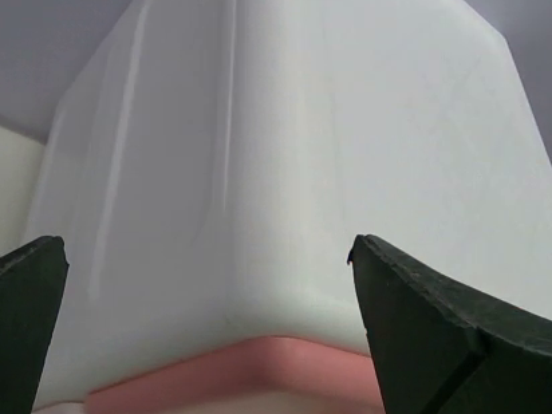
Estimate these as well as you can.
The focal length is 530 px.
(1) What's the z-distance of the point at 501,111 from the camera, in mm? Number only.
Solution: 479
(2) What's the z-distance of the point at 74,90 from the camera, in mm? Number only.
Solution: 603
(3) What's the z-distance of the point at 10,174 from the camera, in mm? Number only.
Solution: 634
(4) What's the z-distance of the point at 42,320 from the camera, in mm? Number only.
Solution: 127
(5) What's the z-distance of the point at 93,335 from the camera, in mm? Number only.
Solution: 306
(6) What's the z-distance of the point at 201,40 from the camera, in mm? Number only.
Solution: 339
